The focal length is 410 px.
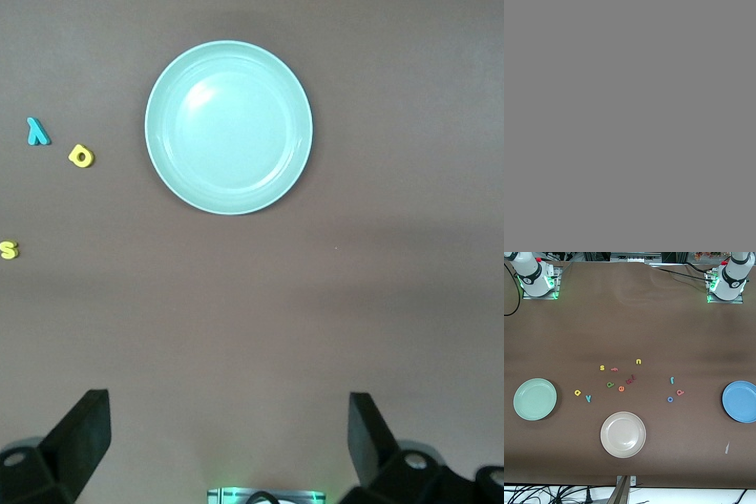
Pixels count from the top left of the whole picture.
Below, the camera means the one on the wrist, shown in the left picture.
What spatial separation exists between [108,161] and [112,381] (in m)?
0.328

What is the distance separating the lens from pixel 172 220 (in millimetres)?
543

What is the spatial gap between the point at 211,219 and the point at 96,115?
0.629ft

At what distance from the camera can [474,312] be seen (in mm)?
573

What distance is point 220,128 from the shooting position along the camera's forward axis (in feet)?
1.644

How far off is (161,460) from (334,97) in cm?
60.6

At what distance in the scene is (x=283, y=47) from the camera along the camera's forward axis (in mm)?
480

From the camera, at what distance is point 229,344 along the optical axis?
59.5cm

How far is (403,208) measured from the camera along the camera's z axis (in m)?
0.532

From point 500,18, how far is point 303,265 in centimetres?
37.6

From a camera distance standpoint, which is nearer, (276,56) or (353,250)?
(276,56)

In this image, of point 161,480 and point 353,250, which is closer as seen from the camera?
point 353,250

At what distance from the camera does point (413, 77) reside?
0.486 metres

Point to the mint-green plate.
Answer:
(229, 128)

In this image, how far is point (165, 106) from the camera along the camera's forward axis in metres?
0.487

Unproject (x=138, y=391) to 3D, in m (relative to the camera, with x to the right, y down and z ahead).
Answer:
(-0.172, 0.213, 0.621)

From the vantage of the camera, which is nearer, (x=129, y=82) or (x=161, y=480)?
(x=129, y=82)

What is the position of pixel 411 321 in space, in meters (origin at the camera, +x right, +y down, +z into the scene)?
(0.231, 0.101, 0.579)
